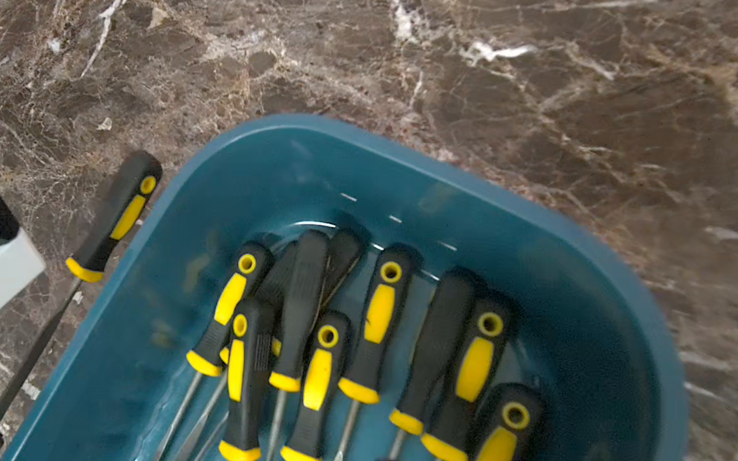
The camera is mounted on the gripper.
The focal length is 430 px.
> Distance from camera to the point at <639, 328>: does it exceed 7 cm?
yes
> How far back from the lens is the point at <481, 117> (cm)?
~22.3 cm
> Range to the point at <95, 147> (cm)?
~23.4 cm
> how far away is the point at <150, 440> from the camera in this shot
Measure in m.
~0.178 m
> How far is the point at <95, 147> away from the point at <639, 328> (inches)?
~10.5 in
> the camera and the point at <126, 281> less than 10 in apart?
yes
